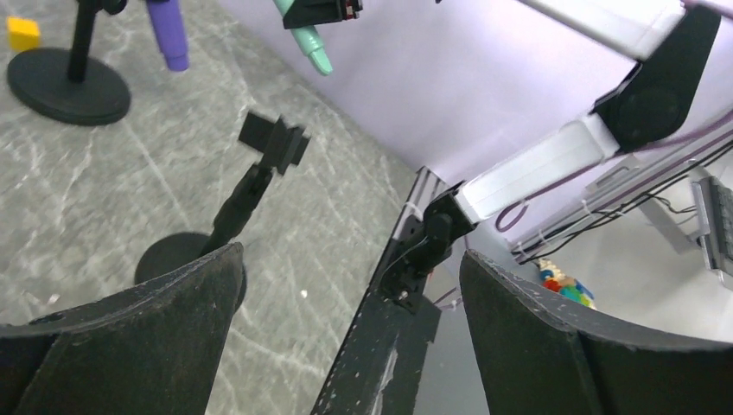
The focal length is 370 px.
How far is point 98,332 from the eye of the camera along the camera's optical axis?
0.226 feet

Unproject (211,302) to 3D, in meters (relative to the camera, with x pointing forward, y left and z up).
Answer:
(0.119, 0.050, -0.030)

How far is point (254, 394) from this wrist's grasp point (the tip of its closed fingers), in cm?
29.0

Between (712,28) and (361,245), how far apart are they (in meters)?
0.453

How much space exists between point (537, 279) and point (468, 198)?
17.97 inches

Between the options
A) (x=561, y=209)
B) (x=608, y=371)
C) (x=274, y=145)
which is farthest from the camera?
(x=561, y=209)

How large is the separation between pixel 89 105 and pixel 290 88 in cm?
35.7

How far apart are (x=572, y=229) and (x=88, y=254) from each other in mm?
810

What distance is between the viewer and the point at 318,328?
0.450 m

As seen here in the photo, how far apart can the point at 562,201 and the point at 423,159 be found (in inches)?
12.11

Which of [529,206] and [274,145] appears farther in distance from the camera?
[529,206]

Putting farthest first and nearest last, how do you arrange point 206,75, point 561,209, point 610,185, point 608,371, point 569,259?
point 569,259 → point 561,209 → point 610,185 → point 206,75 → point 608,371

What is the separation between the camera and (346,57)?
29.91 inches

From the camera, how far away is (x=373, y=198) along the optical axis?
26.37 inches

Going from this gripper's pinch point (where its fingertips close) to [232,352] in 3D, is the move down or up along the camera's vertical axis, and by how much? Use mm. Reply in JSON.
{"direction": "down", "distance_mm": 127}

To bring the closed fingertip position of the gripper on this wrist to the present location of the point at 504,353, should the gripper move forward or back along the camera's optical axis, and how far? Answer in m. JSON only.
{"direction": "back", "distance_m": 0.049}

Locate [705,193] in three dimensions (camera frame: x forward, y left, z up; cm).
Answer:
(55.5, -51.2, 2.5)

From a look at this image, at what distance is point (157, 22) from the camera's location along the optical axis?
0.384m

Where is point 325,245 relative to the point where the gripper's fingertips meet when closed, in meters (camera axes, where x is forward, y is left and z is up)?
(0.384, 0.051, -0.034)

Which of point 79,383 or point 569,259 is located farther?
point 569,259

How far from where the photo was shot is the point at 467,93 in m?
0.730

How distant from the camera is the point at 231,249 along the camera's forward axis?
0.453ft

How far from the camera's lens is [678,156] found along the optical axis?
65.1cm

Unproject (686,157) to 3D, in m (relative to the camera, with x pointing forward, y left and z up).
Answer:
(0.641, -0.558, 0.090)

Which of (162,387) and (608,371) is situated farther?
(162,387)

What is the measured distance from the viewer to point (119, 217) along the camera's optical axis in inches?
15.24

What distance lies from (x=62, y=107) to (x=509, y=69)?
675mm
